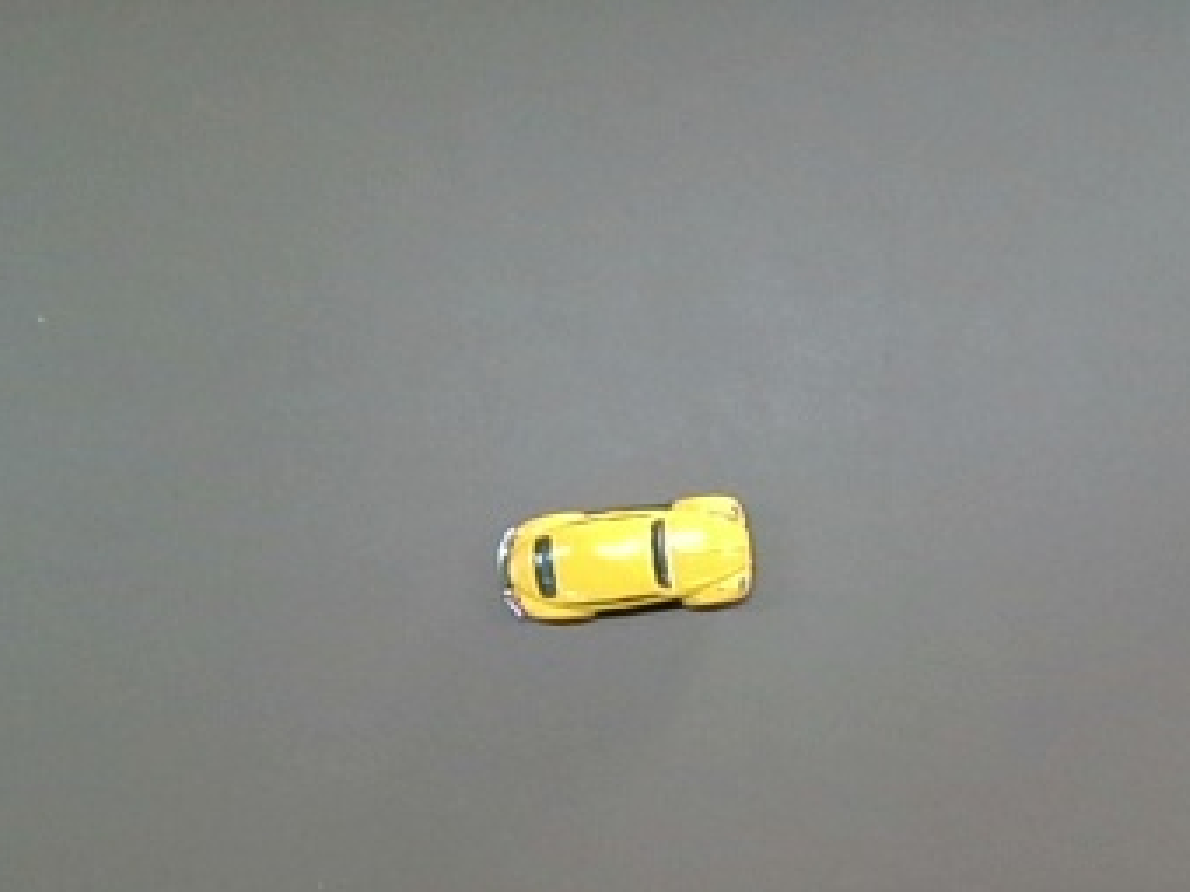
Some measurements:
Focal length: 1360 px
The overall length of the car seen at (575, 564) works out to 0.11 metres.
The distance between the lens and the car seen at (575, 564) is 0.59 metres.
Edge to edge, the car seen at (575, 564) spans 0.04 metres.
